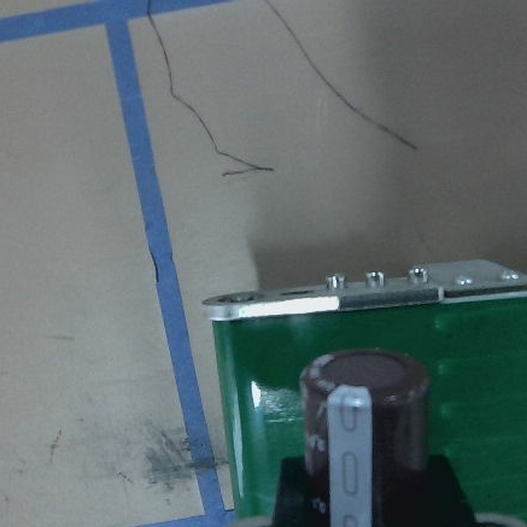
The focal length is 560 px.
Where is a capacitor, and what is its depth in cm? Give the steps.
Pixel: (366, 397)
Opposite edges: (305, 462), (426, 464)
Apparent size = √((426 - 305)² + (464 - 462)²) = 121 px
Physical size ≈ 2.9 cm
Depth = focal length × physical size / apparent size = 560 × 2.9 / 121 = 13.4 cm
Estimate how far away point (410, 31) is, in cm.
24.2
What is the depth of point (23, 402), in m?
0.27
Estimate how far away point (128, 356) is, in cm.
26.3
